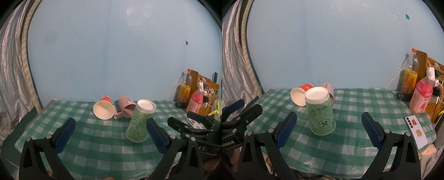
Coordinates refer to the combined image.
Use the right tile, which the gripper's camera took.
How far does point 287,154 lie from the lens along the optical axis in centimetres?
17.1

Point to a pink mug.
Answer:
(329, 90)

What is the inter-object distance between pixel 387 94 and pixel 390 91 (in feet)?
0.120

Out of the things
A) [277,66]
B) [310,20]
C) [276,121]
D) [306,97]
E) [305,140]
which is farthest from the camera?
[277,66]

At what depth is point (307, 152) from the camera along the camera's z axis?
0.185 metres

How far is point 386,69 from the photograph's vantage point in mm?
375

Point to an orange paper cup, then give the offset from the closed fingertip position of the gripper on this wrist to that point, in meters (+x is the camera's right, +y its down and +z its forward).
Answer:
(301,95), offset (-0.133, -0.010, 0.253)

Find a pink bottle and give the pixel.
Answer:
(422, 95)

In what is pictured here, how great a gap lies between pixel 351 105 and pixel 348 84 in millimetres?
140

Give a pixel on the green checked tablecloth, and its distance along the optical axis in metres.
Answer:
(360, 105), 0.347 metres

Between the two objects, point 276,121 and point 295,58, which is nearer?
point 276,121

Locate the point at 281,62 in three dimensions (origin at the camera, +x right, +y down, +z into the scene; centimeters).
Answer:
(-29.6, -16.7, 44.7)

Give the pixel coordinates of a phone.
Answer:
(416, 133)

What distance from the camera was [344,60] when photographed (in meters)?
0.396

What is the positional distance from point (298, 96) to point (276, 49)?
327 mm

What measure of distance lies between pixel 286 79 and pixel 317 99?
0.410m

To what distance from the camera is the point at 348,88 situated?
470 mm

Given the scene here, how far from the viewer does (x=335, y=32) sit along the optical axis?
0.332 meters

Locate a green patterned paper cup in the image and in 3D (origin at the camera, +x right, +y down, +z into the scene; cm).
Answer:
(320, 112), at (-2.1, 5.3, 20.0)

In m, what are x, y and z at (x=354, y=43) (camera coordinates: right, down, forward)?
(0.115, -0.215, 0.347)

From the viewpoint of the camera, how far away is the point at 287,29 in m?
0.340

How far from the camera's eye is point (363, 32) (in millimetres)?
309

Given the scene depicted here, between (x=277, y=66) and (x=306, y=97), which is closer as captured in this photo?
(x=306, y=97)
